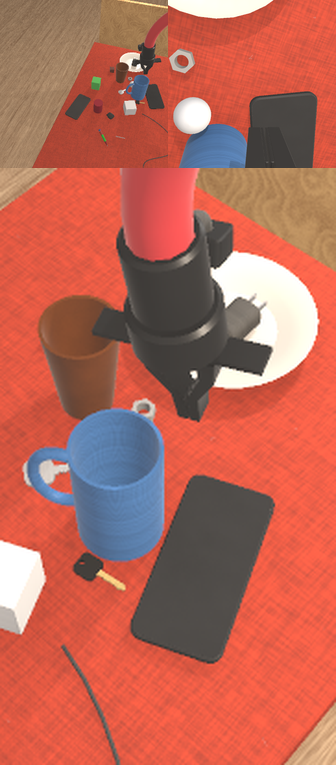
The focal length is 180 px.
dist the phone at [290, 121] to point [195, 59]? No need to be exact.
approx. 12 cm
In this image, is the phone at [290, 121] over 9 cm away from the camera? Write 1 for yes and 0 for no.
1
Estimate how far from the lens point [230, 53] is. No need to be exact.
approx. 18 cm
